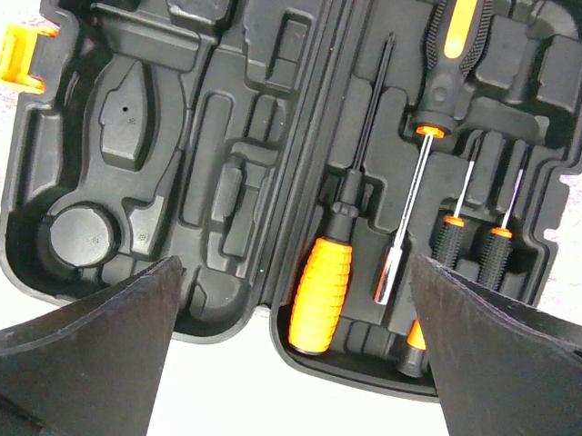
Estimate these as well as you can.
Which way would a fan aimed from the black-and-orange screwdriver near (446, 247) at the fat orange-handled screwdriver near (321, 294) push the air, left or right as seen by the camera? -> left
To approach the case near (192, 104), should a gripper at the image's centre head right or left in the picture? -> left
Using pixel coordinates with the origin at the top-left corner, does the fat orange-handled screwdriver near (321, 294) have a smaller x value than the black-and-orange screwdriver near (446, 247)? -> yes
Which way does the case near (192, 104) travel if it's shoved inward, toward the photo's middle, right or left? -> right
